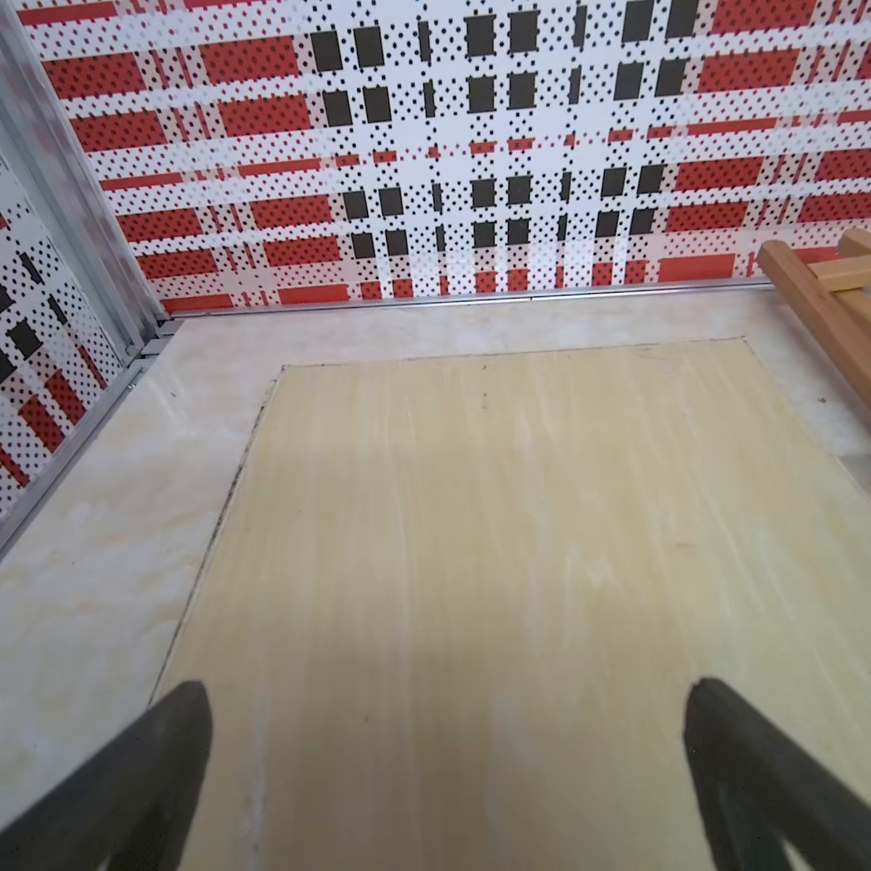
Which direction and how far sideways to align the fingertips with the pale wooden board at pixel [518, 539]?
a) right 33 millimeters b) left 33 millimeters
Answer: a)
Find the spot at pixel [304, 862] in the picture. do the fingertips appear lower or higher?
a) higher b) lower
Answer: a)
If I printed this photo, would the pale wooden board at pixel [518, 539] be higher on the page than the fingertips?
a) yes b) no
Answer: a)
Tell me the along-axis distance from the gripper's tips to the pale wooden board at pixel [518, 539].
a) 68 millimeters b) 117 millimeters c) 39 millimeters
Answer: b)
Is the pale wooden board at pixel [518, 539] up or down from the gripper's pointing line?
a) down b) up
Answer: a)
